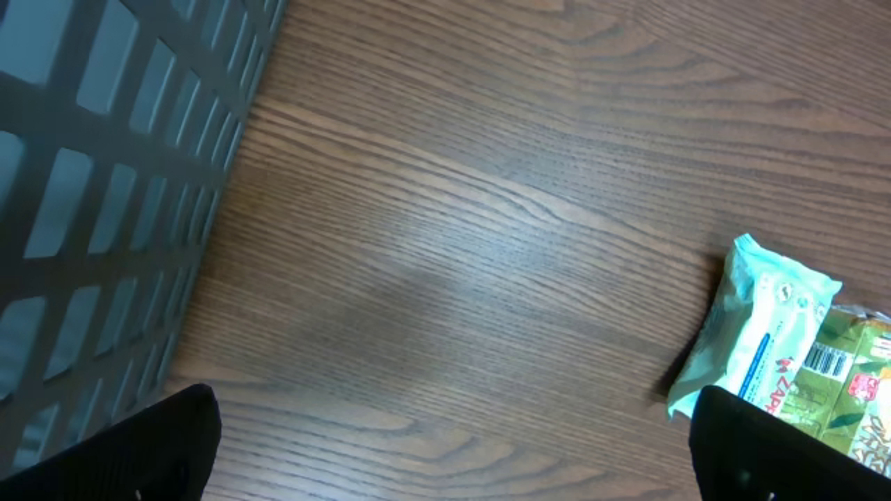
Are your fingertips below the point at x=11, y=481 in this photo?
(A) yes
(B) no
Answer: B
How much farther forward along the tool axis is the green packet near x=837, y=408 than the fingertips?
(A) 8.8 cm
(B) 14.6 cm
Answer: B
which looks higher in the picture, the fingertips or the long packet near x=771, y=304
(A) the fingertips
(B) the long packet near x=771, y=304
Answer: B
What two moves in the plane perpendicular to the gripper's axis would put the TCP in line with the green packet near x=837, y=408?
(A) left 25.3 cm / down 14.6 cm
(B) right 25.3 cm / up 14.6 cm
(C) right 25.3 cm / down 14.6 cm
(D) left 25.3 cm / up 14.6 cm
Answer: C
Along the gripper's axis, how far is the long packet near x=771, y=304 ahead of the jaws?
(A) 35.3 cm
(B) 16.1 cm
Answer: B
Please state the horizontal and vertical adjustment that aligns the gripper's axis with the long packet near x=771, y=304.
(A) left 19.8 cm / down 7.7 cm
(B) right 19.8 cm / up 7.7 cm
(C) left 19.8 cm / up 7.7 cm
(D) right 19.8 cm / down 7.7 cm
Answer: D
